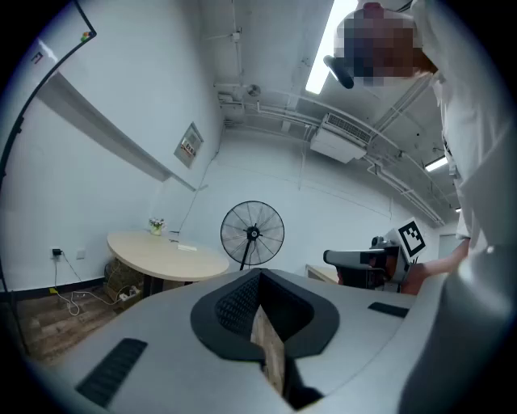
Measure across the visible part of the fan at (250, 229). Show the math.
Real span: about 83.6 cm
Edges: (238, 204), (266, 261)
Span in the image = sqrt((266 - 238)^2 + (261 - 204)^2) = 64 px
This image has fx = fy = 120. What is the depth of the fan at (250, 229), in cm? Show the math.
Depth = focal length * real span / span in the image = 120 * 83.6 / 64 = 156.8 cm
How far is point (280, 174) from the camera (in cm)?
229.3
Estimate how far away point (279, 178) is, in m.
2.277
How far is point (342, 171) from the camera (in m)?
2.371
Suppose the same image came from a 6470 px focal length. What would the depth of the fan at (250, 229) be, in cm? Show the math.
Depth = focal length * real span / span in the image = 6470 * 83.6 / 64 = 8451.4 cm
